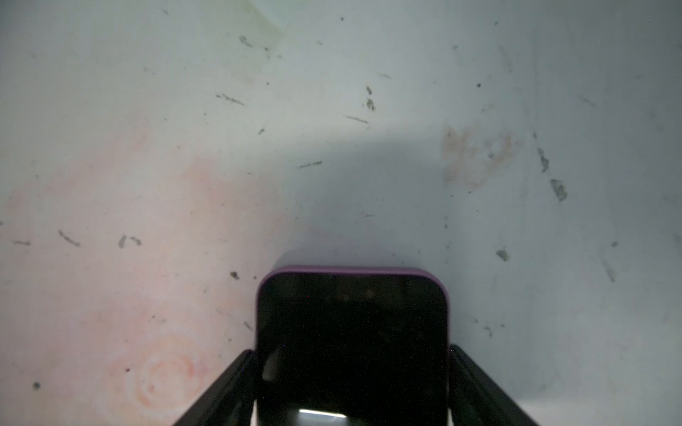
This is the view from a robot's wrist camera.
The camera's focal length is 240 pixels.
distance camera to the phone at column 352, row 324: 86 mm
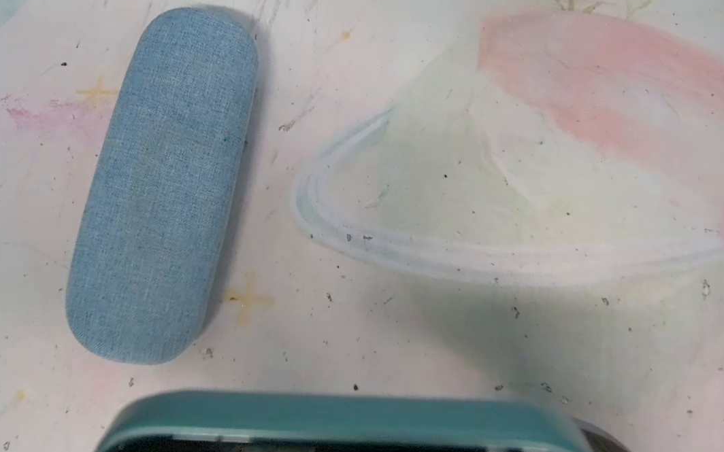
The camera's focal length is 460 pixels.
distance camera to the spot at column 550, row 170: 239 mm
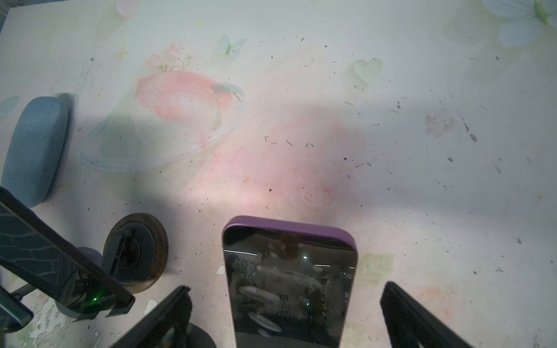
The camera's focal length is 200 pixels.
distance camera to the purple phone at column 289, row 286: 101 mm
